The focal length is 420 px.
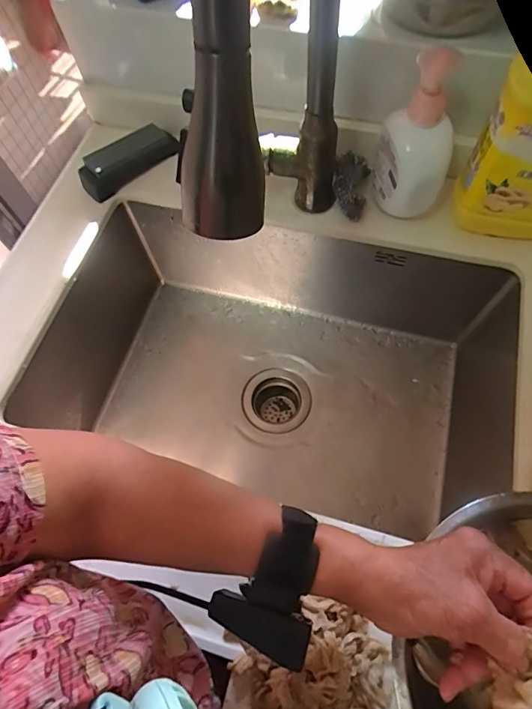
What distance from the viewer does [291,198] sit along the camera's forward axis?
21.43 inches

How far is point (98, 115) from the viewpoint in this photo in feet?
2.000

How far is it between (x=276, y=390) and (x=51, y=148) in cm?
178.8

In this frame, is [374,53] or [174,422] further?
[174,422]

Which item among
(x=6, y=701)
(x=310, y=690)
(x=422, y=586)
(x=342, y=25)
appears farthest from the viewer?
(x=342, y=25)

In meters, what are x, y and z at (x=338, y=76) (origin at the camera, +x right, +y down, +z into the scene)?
(0.088, -0.341, 0.510)

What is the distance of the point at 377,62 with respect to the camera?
1.609 ft

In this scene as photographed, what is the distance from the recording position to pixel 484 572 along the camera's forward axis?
0.255 m

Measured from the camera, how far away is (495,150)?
40.2cm

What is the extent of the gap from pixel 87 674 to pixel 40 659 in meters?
0.029

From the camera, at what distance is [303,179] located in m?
0.496

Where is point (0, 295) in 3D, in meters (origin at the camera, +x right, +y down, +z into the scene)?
(-0.323, -0.072, 0.507)

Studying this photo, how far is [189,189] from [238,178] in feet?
0.100

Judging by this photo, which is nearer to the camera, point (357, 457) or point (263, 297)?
point (357, 457)

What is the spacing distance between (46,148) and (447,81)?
6.206 feet

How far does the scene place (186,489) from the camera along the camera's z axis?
0.267 m

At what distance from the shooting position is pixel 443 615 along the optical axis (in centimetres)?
23.7

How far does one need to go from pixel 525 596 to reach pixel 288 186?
477mm

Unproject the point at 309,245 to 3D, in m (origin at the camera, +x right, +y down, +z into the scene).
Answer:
(0.061, -0.151, 0.578)

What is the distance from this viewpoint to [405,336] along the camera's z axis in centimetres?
68.9

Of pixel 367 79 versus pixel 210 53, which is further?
pixel 367 79

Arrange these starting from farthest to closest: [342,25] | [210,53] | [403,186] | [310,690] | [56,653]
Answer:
[342,25] → [403,186] → [310,690] → [210,53] → [56,653]

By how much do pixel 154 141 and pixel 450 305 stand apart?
51.8 centimetres
